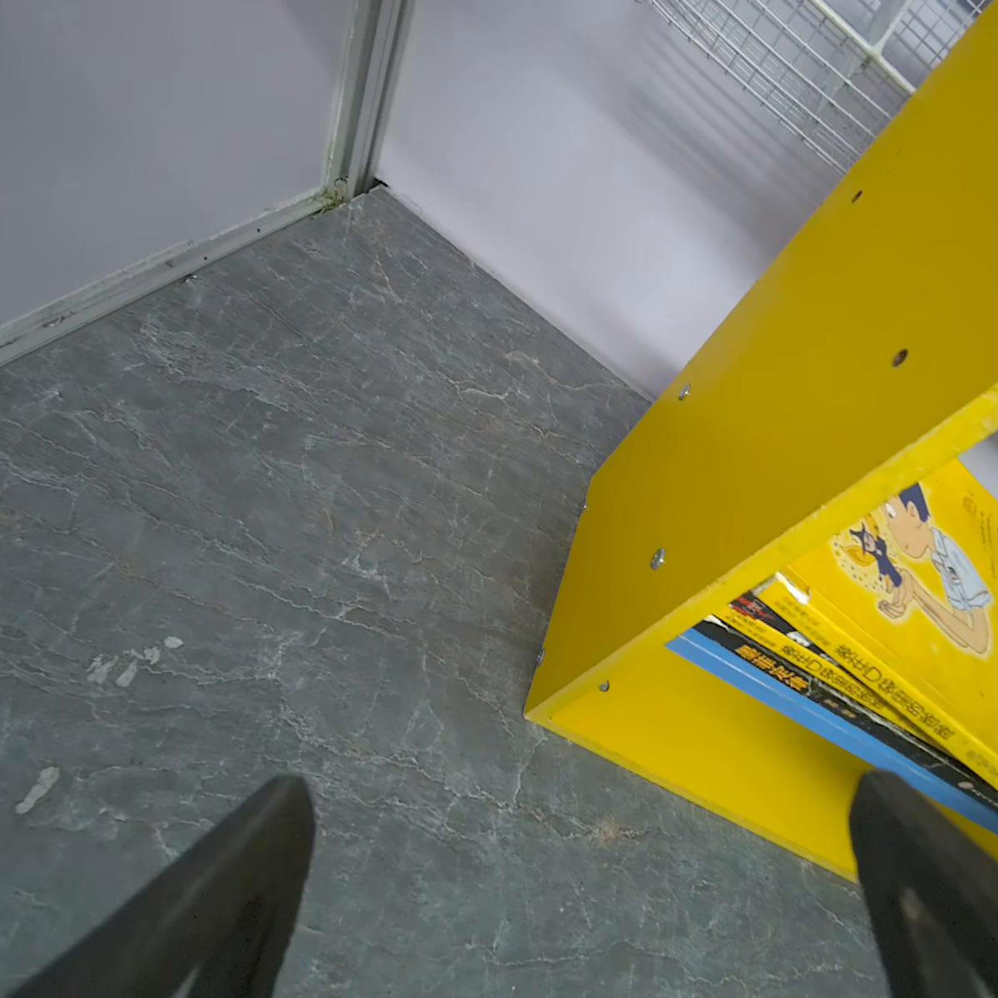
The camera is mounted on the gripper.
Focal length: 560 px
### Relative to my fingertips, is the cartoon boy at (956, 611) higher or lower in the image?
higher

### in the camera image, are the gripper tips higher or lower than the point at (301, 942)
higher

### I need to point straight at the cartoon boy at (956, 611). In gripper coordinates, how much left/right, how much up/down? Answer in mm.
right by 175, then down by 71

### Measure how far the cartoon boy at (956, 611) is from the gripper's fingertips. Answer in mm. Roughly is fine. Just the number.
235

